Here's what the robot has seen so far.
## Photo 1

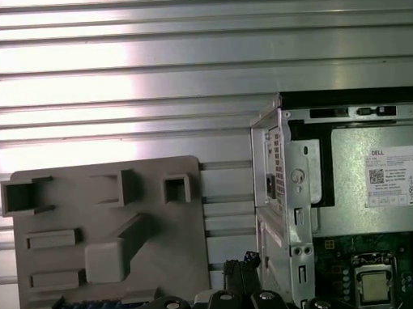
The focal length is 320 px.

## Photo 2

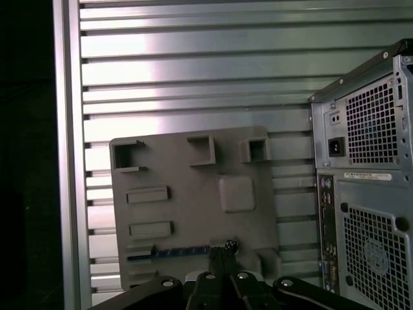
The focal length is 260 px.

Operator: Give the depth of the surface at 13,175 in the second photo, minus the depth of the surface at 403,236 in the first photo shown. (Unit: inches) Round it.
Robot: 31 in
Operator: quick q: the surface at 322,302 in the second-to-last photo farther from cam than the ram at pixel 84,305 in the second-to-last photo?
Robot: no
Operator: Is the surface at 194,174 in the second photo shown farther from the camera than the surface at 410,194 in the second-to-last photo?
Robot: yes
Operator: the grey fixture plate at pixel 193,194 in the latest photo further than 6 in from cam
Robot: yes
